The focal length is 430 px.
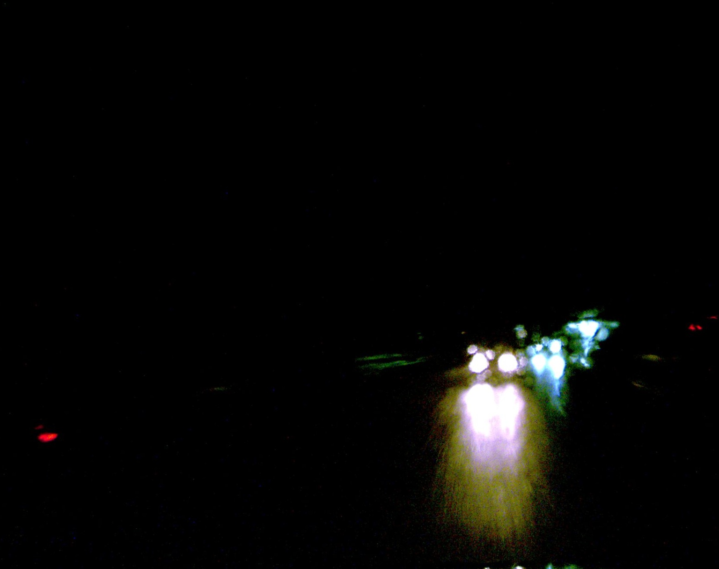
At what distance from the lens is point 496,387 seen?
13878 millimetres

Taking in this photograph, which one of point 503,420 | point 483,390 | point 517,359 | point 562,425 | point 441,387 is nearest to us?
point 562,425

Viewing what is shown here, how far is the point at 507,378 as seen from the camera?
1676 cm

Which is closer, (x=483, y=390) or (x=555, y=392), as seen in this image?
(x=555, y=392)

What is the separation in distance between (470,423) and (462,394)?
4.84 m

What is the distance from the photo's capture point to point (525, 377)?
17058 mm

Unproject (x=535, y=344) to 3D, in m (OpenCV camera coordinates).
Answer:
(25.15, 8.24, 57.92)

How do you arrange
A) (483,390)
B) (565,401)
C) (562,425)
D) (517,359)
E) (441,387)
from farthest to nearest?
1. (517,359)
2. (441,387)
3. (483,390)
4. (565,401)
5. (562,425)

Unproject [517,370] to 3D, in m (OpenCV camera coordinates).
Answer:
(6.59, 3.53, 16.93)

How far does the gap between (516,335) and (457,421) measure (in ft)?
220

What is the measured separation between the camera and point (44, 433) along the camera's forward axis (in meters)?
6.70

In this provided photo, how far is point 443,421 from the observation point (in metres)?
8.61

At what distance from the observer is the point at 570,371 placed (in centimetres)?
1852

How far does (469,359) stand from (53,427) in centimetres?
2890

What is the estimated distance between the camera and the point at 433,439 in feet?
23.7

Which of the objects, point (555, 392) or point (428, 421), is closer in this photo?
point (428, 421)

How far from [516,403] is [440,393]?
3347 millimetres

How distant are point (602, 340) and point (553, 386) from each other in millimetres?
34189

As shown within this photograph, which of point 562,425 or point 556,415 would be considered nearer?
point 562,425

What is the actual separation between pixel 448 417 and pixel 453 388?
5653 mm

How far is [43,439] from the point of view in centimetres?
661

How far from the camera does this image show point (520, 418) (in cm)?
833

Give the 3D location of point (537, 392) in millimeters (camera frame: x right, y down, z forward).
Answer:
(5372, 3226, 12064)
